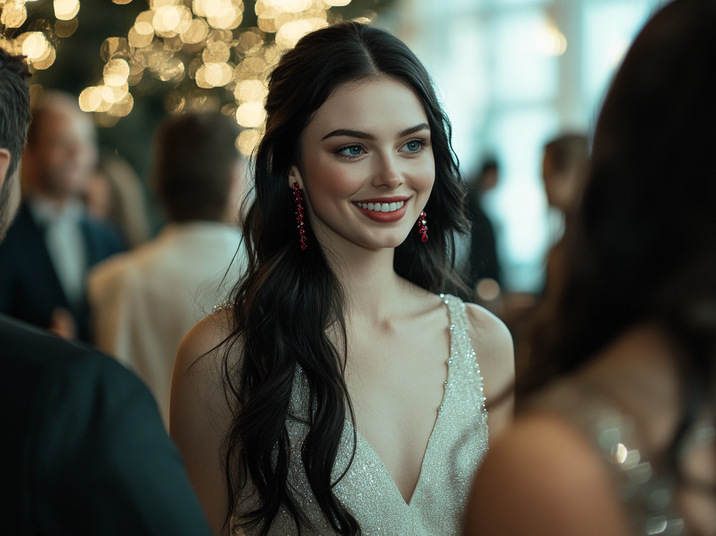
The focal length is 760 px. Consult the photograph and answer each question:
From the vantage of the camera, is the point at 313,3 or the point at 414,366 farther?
the point at 313,3

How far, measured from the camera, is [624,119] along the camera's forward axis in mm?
813

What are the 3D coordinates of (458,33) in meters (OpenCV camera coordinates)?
(1.19, -2.79, 9.02)

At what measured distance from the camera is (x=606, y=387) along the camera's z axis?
0.78 meters

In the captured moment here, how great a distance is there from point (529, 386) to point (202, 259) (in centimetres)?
199

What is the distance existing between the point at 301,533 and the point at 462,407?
485 mm

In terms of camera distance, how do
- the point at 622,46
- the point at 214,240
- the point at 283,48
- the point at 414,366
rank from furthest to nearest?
1. the point at 622,46
2. the point at 283,48
3. the point at 214,240
4. the point at 414,366

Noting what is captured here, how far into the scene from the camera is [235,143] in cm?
285

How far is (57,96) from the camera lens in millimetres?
3728

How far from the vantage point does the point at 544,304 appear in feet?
3.31

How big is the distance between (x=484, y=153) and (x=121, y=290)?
6.37 metres

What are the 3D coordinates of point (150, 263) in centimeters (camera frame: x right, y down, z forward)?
(-75, -2, 276)

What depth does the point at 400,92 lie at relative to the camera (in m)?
1.78

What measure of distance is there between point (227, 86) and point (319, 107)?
3.92m

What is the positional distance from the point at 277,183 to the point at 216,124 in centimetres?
101

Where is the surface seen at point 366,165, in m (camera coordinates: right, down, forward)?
(0.02, -0.23, 1.73)

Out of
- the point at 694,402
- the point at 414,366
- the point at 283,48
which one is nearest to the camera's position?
the point at 694,402

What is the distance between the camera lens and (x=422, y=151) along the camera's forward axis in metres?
1.81

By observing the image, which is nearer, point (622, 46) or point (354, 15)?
point (354, 15)

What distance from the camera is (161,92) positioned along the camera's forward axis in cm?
525

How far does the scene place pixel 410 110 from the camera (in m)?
1.77

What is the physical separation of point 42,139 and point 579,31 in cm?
627

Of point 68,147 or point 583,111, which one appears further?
point 583,111
